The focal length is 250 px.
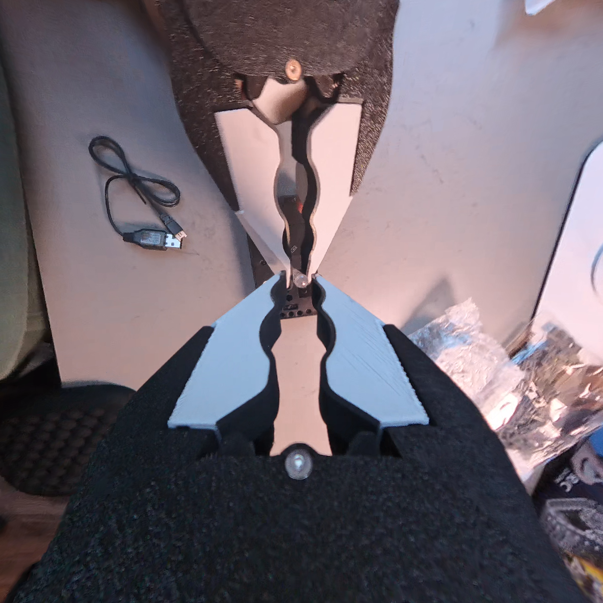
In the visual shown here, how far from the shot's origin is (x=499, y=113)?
0.708ft

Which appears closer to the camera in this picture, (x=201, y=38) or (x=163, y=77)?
(x=201, y=38)

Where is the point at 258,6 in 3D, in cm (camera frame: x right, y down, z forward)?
(-1.5, -10.0, 8.6)

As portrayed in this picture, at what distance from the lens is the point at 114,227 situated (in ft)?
0.718

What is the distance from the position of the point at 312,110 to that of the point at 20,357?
1.114 ft

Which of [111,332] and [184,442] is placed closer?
[184,442]

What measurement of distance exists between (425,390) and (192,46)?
0.139 m

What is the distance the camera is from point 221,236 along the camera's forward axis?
232 millimetres

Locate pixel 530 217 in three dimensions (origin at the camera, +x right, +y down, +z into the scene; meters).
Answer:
(0.219, -0.080, 0.241)

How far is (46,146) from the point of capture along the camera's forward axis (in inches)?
8.05

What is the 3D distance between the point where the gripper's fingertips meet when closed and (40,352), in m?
0.298

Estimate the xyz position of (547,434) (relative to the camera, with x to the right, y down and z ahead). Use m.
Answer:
(0.286, 0.155, 0.293)

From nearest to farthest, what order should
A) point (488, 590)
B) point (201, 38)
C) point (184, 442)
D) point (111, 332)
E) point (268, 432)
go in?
point (488, 590)
point (184, 442)
point (201, 38)
point (111, 332)
point (268, 432)

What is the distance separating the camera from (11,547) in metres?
1.248

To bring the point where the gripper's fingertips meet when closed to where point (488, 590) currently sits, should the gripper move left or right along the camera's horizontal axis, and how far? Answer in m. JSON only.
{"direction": "right", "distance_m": 0.028}

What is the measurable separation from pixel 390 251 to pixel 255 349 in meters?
0.199

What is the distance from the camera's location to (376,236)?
0.785 feet

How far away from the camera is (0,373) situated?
0.691 ft

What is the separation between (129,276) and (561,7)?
1.379ft

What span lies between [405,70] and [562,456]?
48.7cm

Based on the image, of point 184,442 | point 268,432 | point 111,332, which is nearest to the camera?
point 184,442

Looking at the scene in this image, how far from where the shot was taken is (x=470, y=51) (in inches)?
7.98

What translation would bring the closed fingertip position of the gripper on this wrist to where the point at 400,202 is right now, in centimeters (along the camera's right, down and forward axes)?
(9.1, -7.6, 8.0)

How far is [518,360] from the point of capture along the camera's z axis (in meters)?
0.272

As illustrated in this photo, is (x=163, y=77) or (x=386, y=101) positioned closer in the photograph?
(x=386, y=101)

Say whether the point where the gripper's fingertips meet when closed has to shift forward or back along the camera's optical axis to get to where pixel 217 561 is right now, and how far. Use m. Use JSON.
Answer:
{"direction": "back", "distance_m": 0.113}

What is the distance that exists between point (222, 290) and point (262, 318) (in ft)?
0.527
